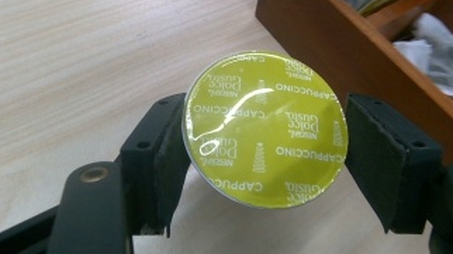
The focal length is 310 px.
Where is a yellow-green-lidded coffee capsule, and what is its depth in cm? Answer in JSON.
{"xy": [265, 128], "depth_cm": 8.2}
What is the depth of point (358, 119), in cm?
8.5
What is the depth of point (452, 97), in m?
0.133
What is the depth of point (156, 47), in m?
0.181
